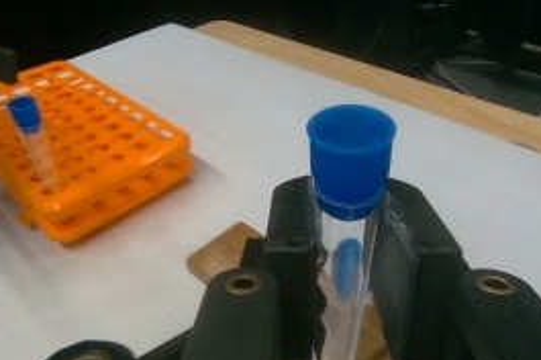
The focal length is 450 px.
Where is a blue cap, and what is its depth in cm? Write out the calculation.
Pixel: (350, 129)
Endpoints: (351, 105), (351, 217)
Size in pixels = 217 − 105 = 112 px
True size ≈ 1.9 cm
Depth = focal length × true size ÷ size in pixels = 450 × 1.9 ÷ 112 = 7.6 cm
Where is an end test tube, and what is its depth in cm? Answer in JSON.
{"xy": [21, 105], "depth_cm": 26.7}
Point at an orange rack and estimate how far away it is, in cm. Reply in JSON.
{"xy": [117, 148], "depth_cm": 34.9}
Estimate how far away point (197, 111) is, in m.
0.485
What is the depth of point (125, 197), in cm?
34.2
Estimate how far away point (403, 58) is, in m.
1.709
